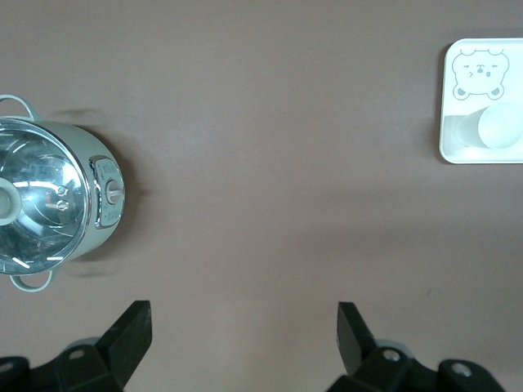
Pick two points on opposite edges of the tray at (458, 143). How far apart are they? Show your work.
Actual size ≈ 22.3 cm
Edges: (480, 38), (480, 163)
Apparent size = 163 - 38 = 125 px
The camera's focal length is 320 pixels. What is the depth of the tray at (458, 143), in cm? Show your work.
Distance = focal length · actual size / apparent size = 320 · 22.3 / 125 = 57.1 cm
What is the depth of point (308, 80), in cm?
58.1
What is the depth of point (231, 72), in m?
0.580
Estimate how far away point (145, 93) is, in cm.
58.6
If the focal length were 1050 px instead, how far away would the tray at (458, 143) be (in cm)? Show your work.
Distance = focal length · actual size / apparent size = 1050 · 22.3 / 125 = 187.3 cm
